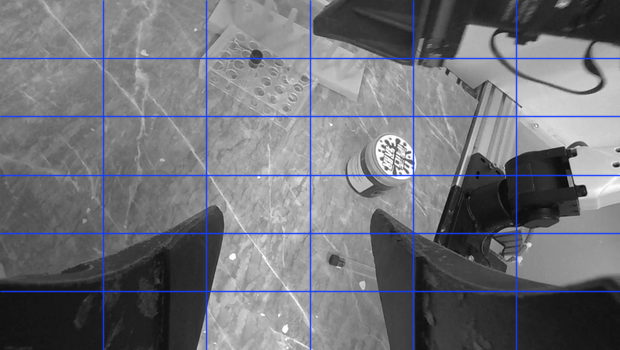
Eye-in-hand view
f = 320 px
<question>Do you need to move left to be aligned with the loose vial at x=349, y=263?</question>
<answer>no</answer>
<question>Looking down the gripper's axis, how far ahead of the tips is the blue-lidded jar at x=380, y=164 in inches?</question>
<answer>6.4 inches</answer>
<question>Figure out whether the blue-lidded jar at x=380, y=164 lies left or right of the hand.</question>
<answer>right</answer>
